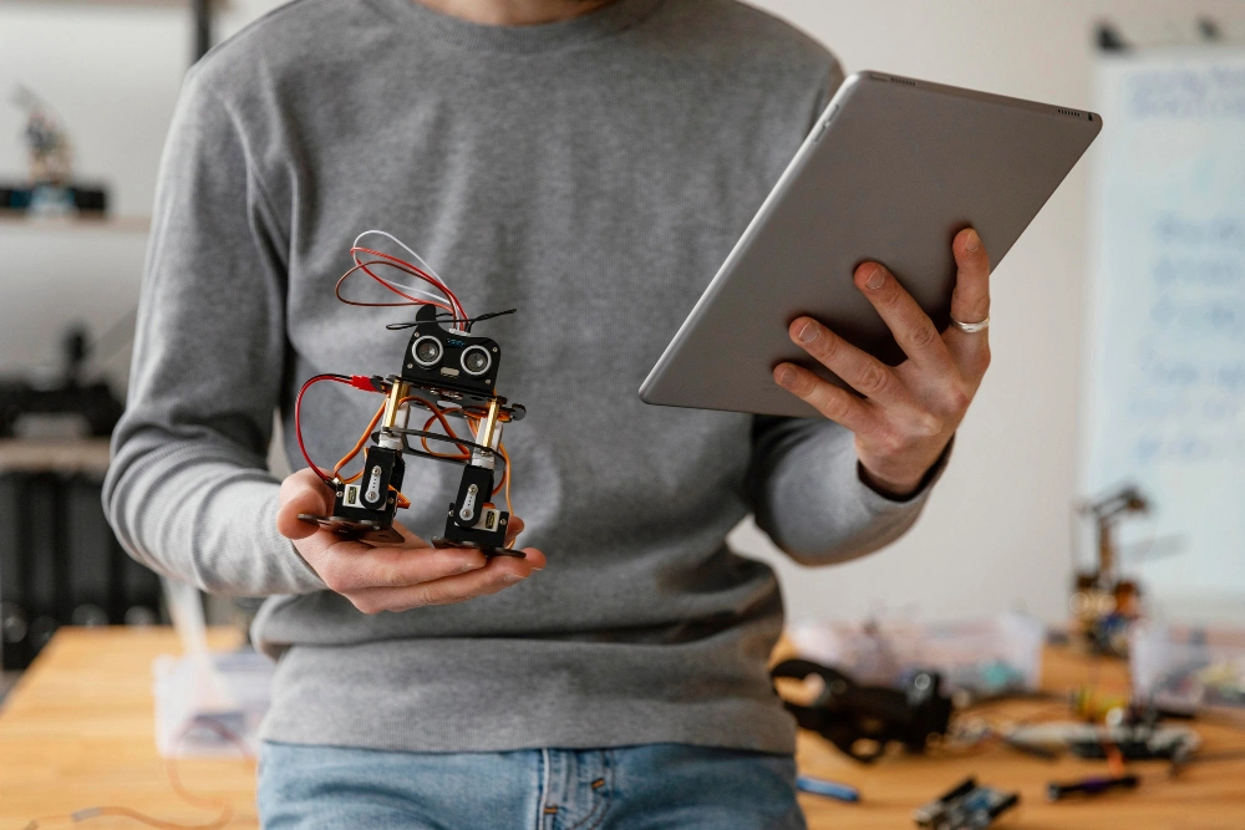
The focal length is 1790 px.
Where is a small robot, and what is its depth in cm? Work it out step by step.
Pixel: (440, 393)
Endpoints: (417, 254), (432, 543)
Size in the image = √((432 - 417)² + (543 - 254)²) = 289 px
Actual size ≈ 15.8 cm
Distance = focal length · actual size / size in the image = 1790 · 15.8 / 289 = 97.9 cm
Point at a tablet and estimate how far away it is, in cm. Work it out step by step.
Pixel: (868, 214)
Endpoints: (648, 401), (1032, 102)
Size in the image = √((1032 - 648)² + (401 - 102)²) = 487 px
Actual size ≈ 28.0 cm
Distance = focal length · actual size / size in the image = 1790 · 28.0 / 487 = 102.9 cm
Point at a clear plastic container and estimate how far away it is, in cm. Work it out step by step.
Pixel: (933, 648)
Endpoints: (793, 641), (1040, 656)
Size in the image = √((1040 - 793)² + (656 - 641)²) = 247 px
Actual size ≈ 22.7 cm
Distance = focal length · actual size / size in the image = 1790 · 22.7 / 247 = 164.5 cm
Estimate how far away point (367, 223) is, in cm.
120.6
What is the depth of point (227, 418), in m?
1.221
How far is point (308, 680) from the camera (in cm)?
117.1
